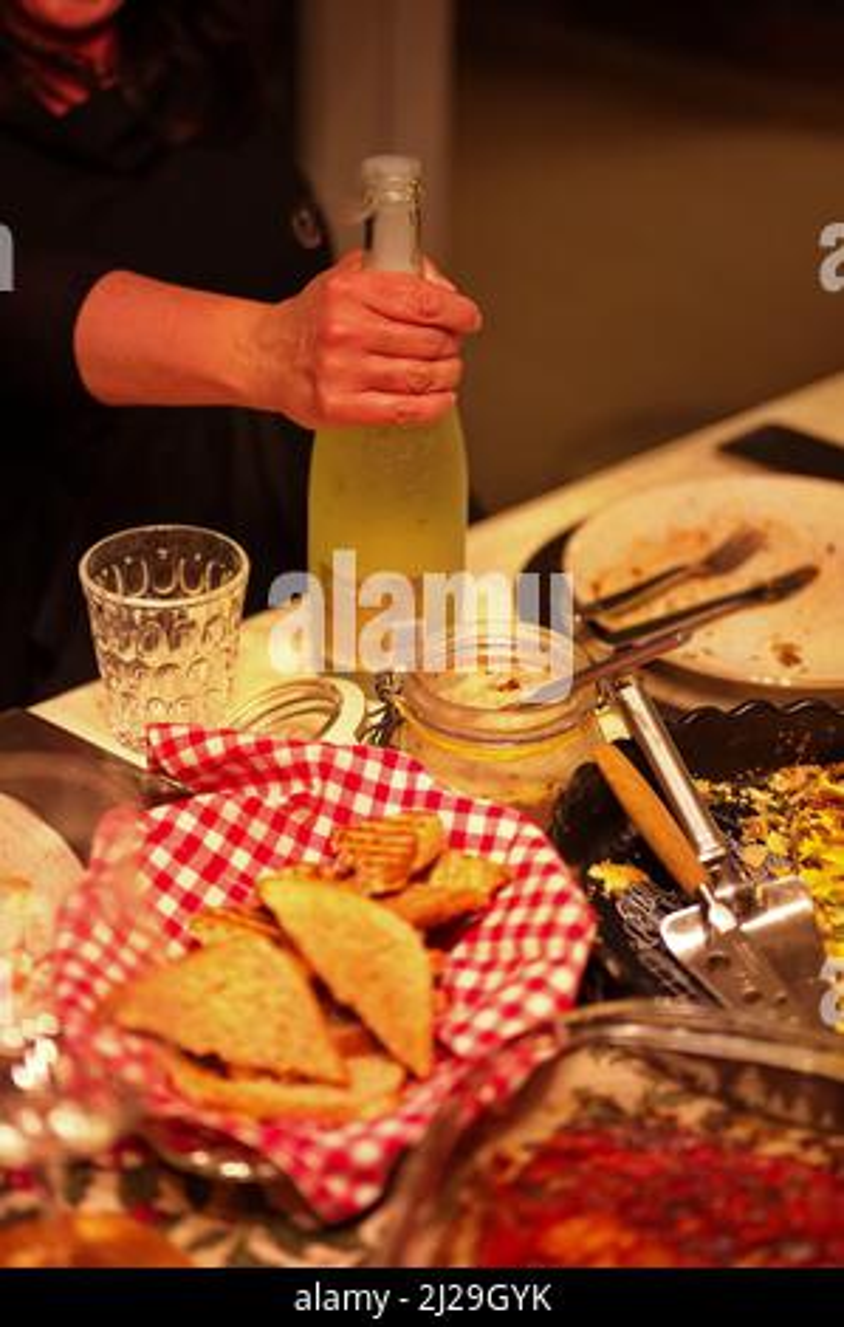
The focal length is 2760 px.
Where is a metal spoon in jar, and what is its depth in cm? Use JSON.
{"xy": [602, 670], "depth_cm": 137.0}
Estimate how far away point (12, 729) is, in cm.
147.2
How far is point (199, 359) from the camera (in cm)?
157.7
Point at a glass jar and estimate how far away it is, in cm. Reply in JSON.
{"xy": [501, 718], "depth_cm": 134.1}
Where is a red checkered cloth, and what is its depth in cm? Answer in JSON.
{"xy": [272, 834], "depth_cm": 132.2}
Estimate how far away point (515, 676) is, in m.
1.40
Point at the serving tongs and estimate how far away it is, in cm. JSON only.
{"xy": [729, 904], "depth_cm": 127.8}
